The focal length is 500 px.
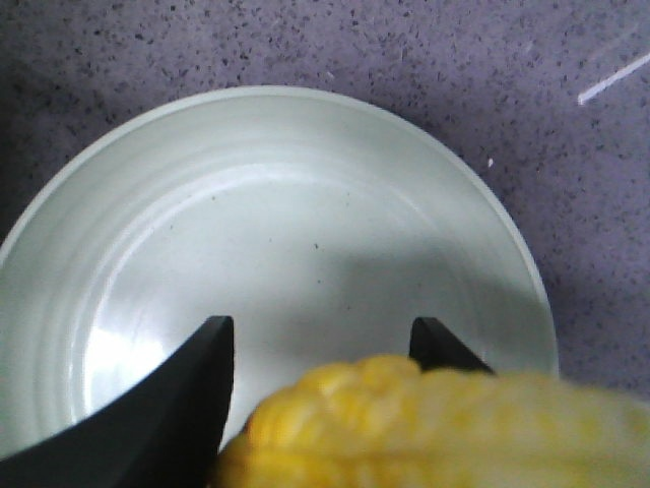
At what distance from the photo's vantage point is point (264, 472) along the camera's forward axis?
0.249ft

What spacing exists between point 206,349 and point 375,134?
11.6 cm

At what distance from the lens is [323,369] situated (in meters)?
0.092

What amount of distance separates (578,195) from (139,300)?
189 millimetres

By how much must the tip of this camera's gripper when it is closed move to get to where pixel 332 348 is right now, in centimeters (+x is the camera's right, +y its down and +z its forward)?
(0.2, 1.8, 8.2)

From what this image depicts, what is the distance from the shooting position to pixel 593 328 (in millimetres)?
222

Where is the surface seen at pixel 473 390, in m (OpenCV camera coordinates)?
(0.025, 0.027, 0.086)

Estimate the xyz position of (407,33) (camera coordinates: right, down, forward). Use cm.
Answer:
(3.4, -8.2, 21.2)

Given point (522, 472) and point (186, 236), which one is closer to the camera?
point (522, 472)

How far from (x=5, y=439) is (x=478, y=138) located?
210mm

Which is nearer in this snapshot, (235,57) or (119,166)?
(119,166)

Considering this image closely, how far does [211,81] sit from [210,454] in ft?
0.484

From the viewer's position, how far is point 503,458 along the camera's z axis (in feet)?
0.224

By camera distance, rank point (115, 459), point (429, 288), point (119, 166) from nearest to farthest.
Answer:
point (115, 459)
point (119, 166)
point (429, 288)

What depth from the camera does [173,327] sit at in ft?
0.642

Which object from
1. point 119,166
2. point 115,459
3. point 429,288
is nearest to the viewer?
point 115,459

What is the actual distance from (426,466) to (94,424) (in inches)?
2.03

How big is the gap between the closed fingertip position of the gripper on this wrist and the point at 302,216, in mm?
89

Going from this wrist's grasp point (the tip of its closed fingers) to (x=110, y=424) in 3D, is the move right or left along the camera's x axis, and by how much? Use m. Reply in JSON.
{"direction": "left", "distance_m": 0.031}

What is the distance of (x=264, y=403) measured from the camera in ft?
0.290

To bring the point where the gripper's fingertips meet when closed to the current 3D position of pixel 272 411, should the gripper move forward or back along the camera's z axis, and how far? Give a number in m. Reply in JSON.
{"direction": "back", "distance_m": 0.036}

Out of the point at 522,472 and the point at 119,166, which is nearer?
the point at 522,472

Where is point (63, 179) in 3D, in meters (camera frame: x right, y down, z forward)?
(-0.090, -0.017, 0.174)

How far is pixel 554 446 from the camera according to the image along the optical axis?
0.228 ft

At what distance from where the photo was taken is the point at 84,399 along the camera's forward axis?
0.190m

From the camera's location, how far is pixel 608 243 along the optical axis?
0.223 meters
